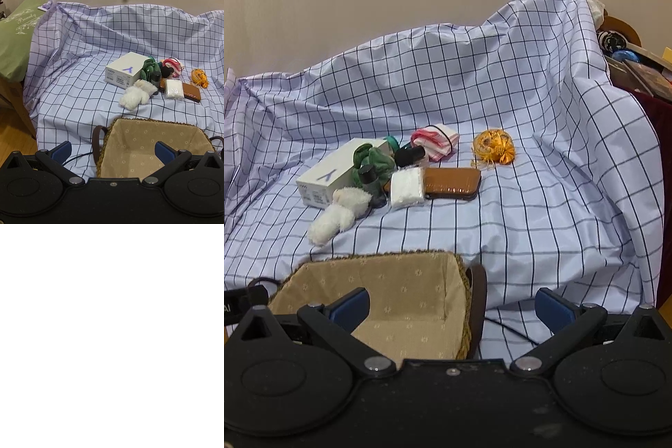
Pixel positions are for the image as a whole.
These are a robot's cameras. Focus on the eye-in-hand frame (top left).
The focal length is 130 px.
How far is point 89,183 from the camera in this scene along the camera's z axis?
0.058 m

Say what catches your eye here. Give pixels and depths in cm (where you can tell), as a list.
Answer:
- woven basket (152,122): 30.1 cm
- green pillow (4,39)
- pink-and-white rolled cloth (173,66): 43.3 cm
- orange knotted ornament (199,76): 40.7 cm
- green plush toy (149,69): 37.2 cm
- white box (125,70): 35.8 cm

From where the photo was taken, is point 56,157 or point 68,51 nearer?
point 56,157

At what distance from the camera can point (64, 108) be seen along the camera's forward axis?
1.102 feet

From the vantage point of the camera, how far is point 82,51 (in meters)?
0.527

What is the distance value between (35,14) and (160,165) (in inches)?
27.59

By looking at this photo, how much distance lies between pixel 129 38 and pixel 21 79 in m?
0.462

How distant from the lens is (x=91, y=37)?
516 millimetres

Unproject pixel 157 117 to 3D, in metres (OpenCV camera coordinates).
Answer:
(0.116, 0.013, 0.314)

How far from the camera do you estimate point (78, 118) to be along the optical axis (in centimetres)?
31.9

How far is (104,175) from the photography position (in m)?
0.186

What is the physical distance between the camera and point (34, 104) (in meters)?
0.365

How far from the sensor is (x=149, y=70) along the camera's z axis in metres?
0.369

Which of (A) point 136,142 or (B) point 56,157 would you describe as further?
(A) point 136,142

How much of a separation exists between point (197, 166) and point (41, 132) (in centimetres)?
36.2

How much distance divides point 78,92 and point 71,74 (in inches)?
3.75

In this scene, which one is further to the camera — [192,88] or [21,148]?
[21,148]

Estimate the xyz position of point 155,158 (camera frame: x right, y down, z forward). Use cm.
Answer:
(11.5, 12.2, 30.8)
